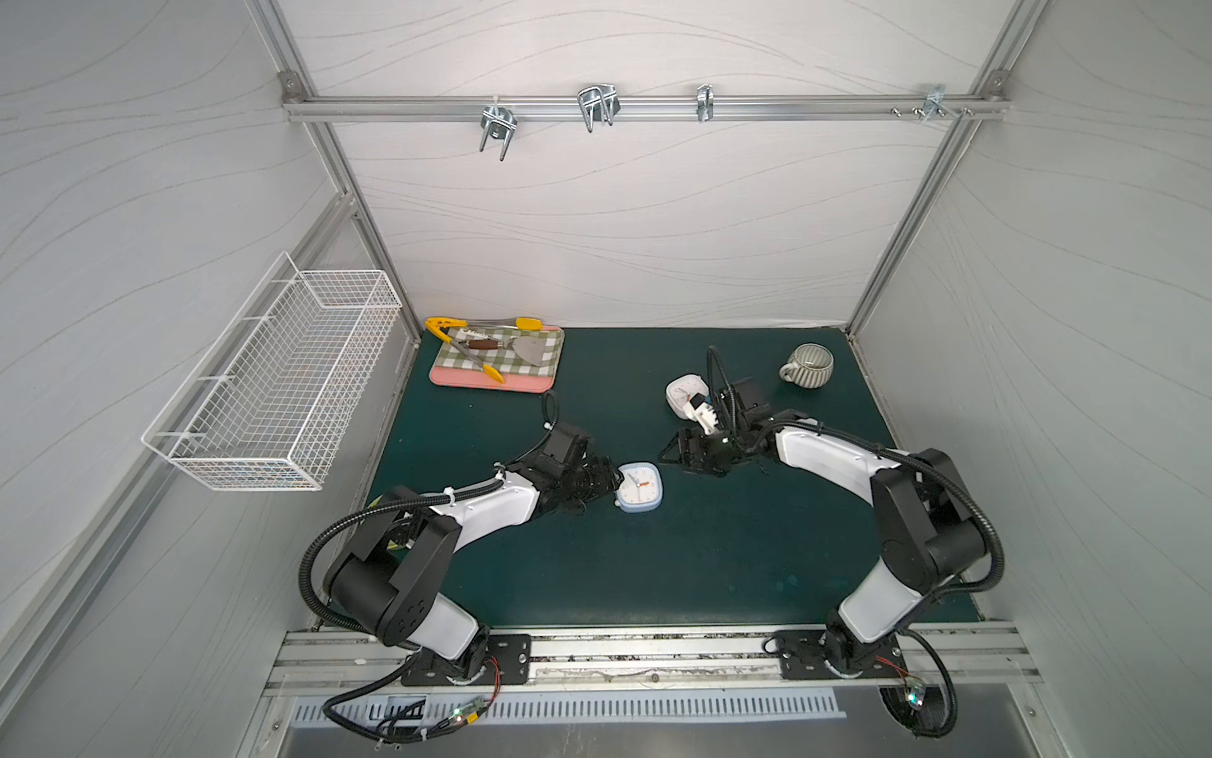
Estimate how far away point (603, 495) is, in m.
0.812
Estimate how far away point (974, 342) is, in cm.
86.6
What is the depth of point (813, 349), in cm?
112.1
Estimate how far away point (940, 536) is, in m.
0.472
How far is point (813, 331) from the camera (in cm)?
125.3
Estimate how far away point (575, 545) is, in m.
0.873
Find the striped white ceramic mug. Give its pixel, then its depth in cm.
(811, 363), 114.9 cm
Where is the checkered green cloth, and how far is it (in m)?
(552, 362), 1.148 m
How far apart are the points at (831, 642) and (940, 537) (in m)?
0.298
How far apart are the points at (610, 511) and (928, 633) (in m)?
0.588
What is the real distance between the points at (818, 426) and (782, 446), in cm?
6.4
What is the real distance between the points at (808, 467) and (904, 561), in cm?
16.9
